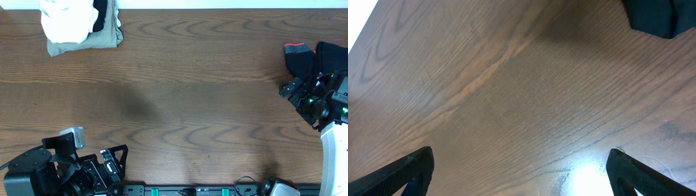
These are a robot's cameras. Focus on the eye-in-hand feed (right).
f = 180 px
State the gripper-frame displacement from the fingertips to the black garment at column 655, row 15.
a) 142 millimeters right, 73 millimeters down, 133 millimeters forward
b) 142 millimeters right, 73 millimeters up, 133 millimeters forward
c) 142 millimeters left, 73 millimeters up, 133 millimeters forward
d) 142 millimeters left, 73 millimeters down, 133 millimeters forward
b

